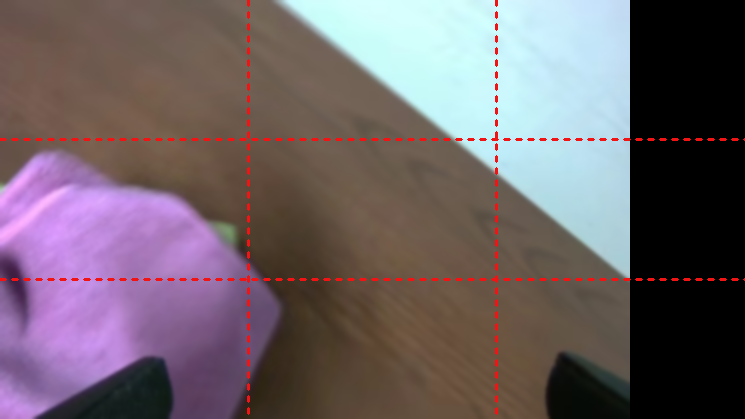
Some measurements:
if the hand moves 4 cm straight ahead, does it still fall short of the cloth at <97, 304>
yes
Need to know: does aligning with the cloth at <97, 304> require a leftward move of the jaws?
yes
